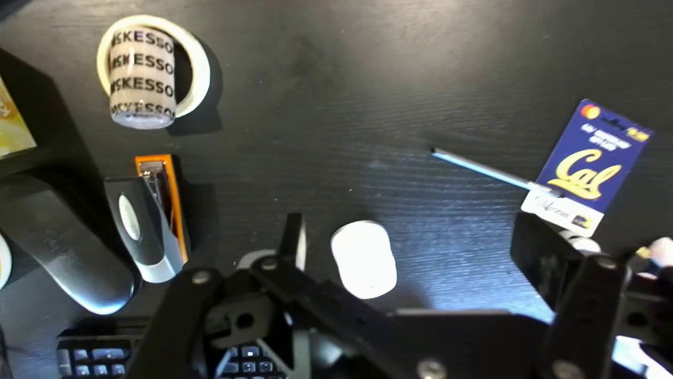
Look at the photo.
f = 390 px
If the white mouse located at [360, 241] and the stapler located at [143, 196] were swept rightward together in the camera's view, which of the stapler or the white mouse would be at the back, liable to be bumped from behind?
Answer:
the stapler
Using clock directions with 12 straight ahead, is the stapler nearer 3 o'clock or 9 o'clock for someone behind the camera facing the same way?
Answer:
9 o'clock
